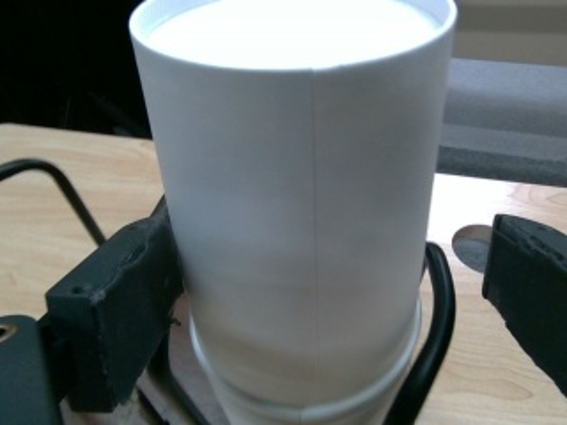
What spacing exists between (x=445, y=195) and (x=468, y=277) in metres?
0.086

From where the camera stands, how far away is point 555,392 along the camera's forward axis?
20.6 centimetres

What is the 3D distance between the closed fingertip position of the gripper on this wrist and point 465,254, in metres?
0.208

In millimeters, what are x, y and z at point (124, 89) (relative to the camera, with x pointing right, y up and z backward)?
(-538, 420, -1331)

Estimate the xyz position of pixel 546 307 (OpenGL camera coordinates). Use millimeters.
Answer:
(51, -18, -72)

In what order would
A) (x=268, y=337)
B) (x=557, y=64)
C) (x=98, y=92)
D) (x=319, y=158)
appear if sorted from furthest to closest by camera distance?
(x=98, y=92), (x=557, y=64), (x=268, y=337), (x=319, y=158)

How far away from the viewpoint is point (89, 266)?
71mm

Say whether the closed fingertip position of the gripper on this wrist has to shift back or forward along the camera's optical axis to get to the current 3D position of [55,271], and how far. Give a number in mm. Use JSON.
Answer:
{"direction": "forward", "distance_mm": 187}

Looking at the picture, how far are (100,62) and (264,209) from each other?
143.7 centimetres

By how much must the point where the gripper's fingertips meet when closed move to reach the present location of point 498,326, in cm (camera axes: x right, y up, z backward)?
(12.2, -6.6, -12.4)

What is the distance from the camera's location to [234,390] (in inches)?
4.35

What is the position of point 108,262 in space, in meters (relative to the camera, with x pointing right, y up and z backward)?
(-0.032, -0.009, -0.072)

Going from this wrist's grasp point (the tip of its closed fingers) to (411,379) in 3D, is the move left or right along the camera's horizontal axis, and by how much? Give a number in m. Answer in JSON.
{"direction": "right", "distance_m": 0.019}

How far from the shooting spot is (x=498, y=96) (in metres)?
1.705

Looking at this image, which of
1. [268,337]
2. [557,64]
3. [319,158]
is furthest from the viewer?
[557,64]

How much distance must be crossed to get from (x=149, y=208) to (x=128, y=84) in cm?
113.3

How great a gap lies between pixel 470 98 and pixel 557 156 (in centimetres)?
48.8

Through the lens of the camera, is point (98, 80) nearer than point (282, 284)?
No

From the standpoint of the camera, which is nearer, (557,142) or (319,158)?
(319,158)

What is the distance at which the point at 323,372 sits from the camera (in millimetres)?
96

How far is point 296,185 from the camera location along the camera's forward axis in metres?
0.065

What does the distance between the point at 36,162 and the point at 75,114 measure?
1336 mm

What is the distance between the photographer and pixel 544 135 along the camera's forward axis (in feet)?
4.823

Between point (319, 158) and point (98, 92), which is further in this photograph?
point (98, 92)

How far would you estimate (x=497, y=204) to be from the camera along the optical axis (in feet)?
1.025

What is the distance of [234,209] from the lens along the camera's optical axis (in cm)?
7.1

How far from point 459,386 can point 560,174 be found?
1411mm
